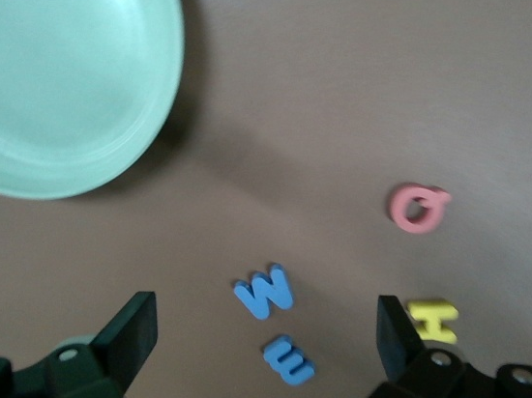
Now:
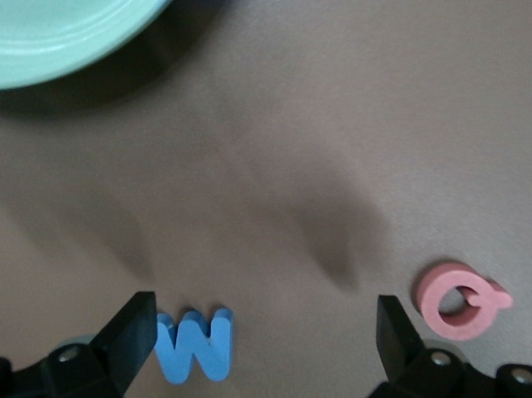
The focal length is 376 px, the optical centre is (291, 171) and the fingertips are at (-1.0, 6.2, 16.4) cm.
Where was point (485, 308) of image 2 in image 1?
[435, 207]
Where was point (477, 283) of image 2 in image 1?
[425, 193]
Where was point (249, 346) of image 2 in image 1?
[299, 282]
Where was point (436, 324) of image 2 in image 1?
[407, 226]
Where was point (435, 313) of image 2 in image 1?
[404, 219]
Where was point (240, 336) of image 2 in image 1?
[292, 278]
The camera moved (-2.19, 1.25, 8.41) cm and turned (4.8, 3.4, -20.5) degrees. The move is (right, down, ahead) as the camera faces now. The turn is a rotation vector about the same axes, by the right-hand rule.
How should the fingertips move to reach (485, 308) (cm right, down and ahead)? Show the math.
Match in image 1: (435, 207)
Lens distortion: small
With the camera's turn undone = (435, 207) rotated by (-4.8, -3.4, 20.5) degrees = (386, 282)
Parallax in x = 386 - 485 = -99 px
Pixels from centre = 386 - 291 = 95 px
Depth = (focal length · move right - pixels from centre · move ahead) / parallax = (376 · (-2.19) - 95 · 8.41) / (-99) = (-823.44 - 798.95) / (-99) = -1622.39 / (-99) = 16.4 cm
Right of the camera = (x - centre x) · depth / focal length = (485 - 291) · 16.4 / 376 = 8.5 cm
Down from the camera = (y - centre y) · depth / focal length = (308 - 171) · 16.4 / 376 = 6.0 cm
Offset = (right, down, depth) - fingertips = (8.5, 6.0, 16.4) - (-1.0, 6.2, 16.4) = (9.5, -0.2, 0.0) cm
Would the fingertips close on that exact spot? no
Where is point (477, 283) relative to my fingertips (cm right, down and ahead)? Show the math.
Match in image 1: (425, 193)
Lens distortion: small
With the camera's turn undone = (425, 193) rotated by (-4.8, -3.4, 20.5) degrees = (381, 265)
Parallax in x = 381 - 477 = -96 px
Pixels from centre = 381 - 291 = 90 px
Depth = (focal length · move right - pixels from centre · move ahead) / parallax = (376 · (-2.19) - 90 · 8.41) / (-96) = (-823.44 - 756.9) / (-96) = -1580.34 / (-96) = 16.5 cm
Right of the camera = (x - centre x) · depth / focal length = (477 - 291) · 16.5 / 376 = 8.2 cm
Down from the camera = (y - centre y) · depth / focal length = (283 - 171) · 16.5 / 376 = 4.9 cm
Offset = (right, down, depth) - fingertips = (8.2, 4.9, 16.5) - (-1.0, 6.2, 16.4) = (9.2, -1.3, 0.1) cm
Would the fingertips close on that exact spot? no
